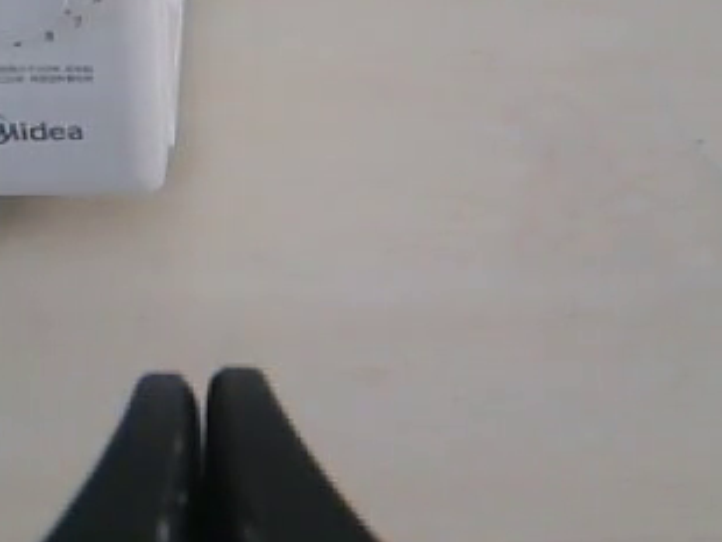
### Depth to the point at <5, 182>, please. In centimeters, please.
36.7

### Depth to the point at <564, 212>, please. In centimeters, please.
40.3

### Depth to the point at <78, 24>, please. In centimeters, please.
32.8

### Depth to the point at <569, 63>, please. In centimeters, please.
47.6

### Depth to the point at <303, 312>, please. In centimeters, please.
35.9

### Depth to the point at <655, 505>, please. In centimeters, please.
31.5

